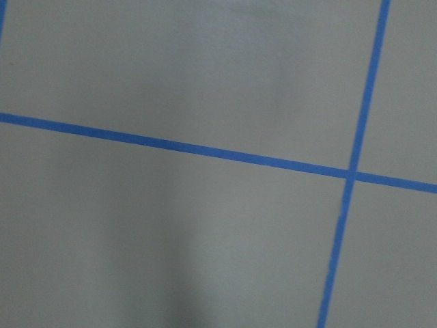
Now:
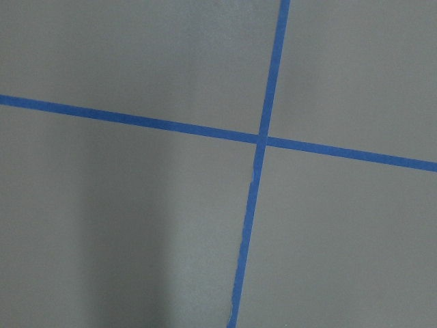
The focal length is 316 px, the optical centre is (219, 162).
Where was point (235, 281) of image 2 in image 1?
[320, 311]
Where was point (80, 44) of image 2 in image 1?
[181, 80]
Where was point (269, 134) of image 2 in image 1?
[358, 170]
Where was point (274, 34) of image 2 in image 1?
[366, 74]
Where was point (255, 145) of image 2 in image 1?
[344, 179]
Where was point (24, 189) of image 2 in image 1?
[121, 219]
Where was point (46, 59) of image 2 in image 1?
[148, 94]
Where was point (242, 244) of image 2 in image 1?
[328, 276]
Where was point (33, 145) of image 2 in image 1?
[132, 177]
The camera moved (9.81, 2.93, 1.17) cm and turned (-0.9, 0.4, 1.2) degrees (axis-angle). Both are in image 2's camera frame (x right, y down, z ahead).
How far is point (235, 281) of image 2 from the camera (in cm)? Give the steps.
In image 1: (320, 311)
Lens distortion: small
Corrected for the turn = (320, 311) rotated by (0.9, -0.4, -1.2) degrees = (320, 303)
Shift in x = 320 - 235 = 85 px
Pixels from centre = 320 - 219 = 101 px
Depth = (focal length * move right - pixels from centre * move ahead) / shift = (316 * 9.81 - 101 * 1.17) / 85 = (3099.96 - 118.17) / 85 = 2981.79 / 85 = 35.1 cm
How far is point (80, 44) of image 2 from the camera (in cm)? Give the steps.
In image 1: (181, 80)
Lens distortion: small
Corrected for the turn = (181, 80) rotated by (0.9, -0.4, -1.2) degrees = (177, 75)
Shift in x = 177 - 80 = 97 px
Pixels from centre = 177 - 219 = -42 px
Depth = (focal length * move right - pixels from centre * move ahead) / shift = (316 * 9.81 - (-42) * 1.17) / 97 = (3099.96 - (-49.14)) / 97 = 3149.1 / 97 = 32.5 cm
